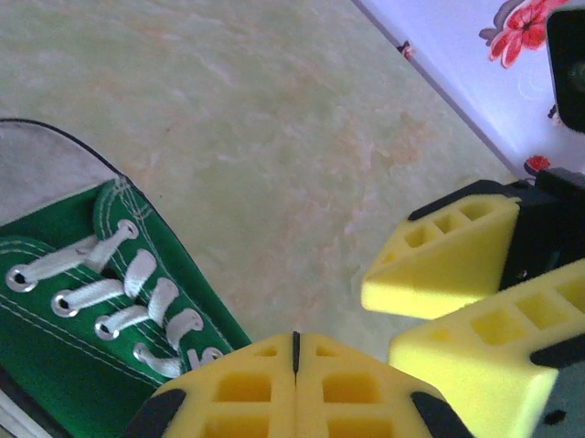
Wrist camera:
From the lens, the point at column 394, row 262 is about 12.9 cm away.
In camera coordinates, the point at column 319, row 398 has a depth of 6.2 cm.
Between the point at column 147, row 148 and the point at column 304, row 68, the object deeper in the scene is the point at column 304, row 68.
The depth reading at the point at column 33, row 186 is 13.9 cm.
